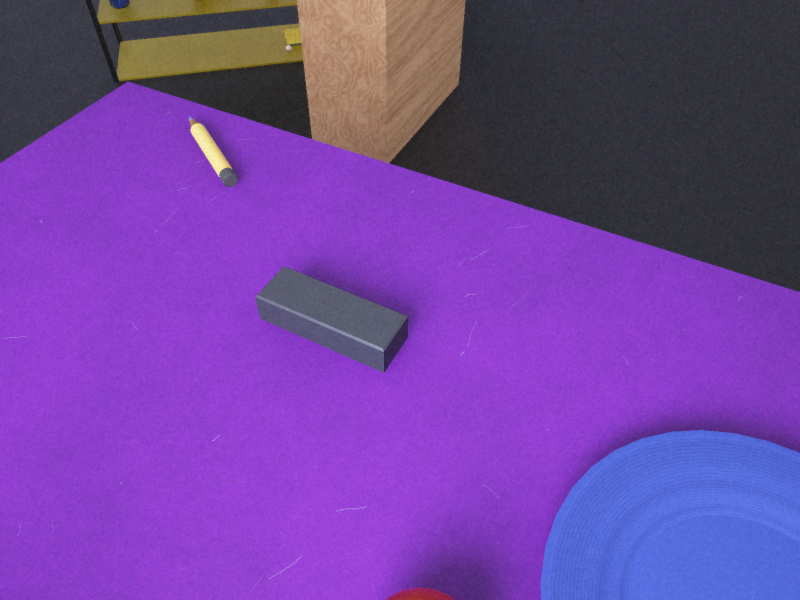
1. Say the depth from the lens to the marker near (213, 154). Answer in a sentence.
The distance between the lens and the marker near (213, 154) is 59 centimetres.
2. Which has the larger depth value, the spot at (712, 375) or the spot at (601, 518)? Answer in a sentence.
Of the spot at (712, 375) and the spot at (601, 518), the more distant from the viewpoint is the spot at (712, 375).
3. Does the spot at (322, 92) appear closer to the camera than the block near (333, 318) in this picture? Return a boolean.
false
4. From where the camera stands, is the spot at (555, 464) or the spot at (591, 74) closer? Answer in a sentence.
The spot at (555, 464) and the spot at (591, 74) differ in depth, and the closer of them is the spot at (555, 464).
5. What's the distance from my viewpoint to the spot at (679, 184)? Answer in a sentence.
The distance from the camera to the spot at (679, 184) is 183 centimetres.
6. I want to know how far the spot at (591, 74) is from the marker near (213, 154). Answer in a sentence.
From the spot at (591, 74) to the marker near (213, 154) it is 197 centimetres.
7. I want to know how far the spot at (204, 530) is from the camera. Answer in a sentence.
The camera's distance to the spot at (204, 530) comes out to 37 centimetres.
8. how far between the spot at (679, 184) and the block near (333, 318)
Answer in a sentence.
A straight line from the spot at (679, 184) to the block near (333, 318) would be 166 centimetres long.
